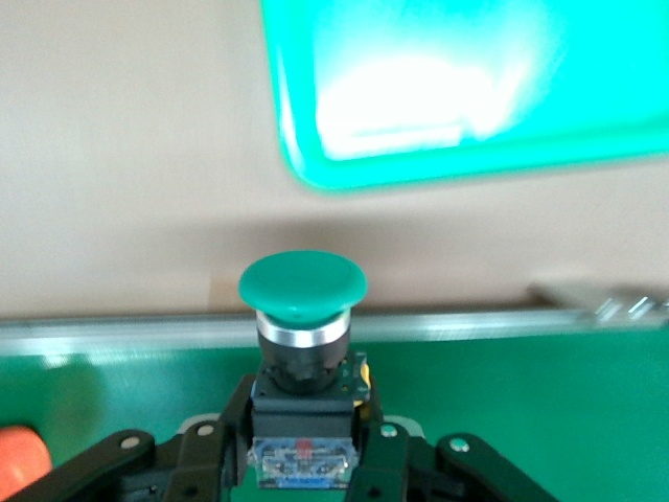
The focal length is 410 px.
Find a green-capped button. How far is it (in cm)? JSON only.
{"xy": [300, 288], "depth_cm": 12.0}
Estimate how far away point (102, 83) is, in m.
0.240
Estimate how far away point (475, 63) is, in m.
0.229
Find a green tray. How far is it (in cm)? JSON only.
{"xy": [398, 91], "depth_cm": 23.3}
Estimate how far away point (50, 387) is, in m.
0.214
